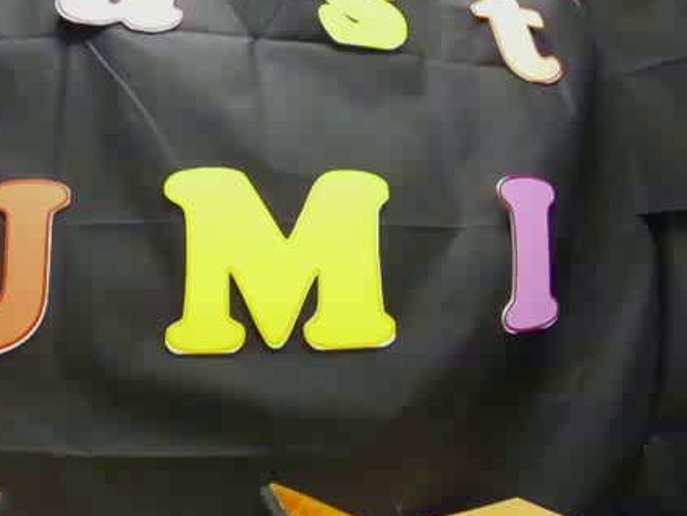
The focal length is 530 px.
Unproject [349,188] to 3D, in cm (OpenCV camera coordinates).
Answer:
(1.3, -11.5, 76.5)

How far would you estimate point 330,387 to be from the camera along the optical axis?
0.70m

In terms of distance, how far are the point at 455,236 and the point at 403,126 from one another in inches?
8.31

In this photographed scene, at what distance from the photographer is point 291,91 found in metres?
0.77

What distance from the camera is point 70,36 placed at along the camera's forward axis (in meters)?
0.65

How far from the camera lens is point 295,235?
2.373 feet

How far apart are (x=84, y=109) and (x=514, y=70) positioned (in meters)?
0.79

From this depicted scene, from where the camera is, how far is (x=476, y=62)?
0.91m

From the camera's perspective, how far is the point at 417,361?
0.74m

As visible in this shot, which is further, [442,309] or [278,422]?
[442,309]

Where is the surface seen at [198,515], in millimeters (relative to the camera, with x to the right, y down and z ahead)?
(-173, 403, 614)

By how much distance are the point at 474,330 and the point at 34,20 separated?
0.87 meters

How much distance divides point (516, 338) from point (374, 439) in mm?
287

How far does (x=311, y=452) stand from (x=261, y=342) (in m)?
0.19

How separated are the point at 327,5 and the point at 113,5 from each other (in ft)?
1.19

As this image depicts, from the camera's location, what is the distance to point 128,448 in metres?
0.59

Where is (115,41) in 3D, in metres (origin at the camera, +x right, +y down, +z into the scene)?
(-0.317, -0.389, 0.678)

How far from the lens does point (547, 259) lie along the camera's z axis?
835 mm

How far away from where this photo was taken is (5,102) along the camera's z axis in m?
0.60

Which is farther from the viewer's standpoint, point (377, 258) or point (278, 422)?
point (377, 258)
